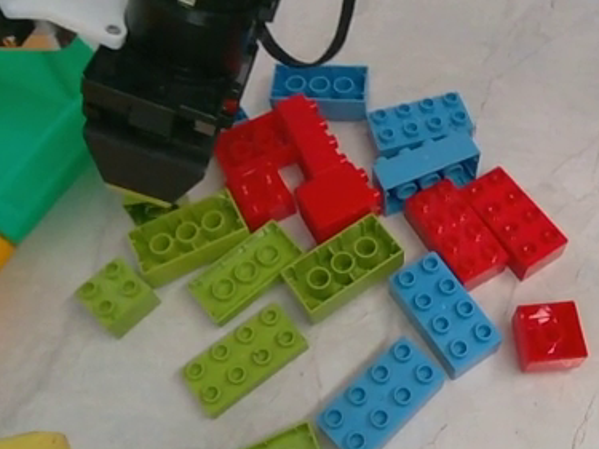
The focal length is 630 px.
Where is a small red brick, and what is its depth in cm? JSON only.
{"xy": [548, 334], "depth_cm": 32.8}
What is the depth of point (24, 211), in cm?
35.7
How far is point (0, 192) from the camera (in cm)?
34.9
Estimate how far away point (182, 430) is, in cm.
32.9
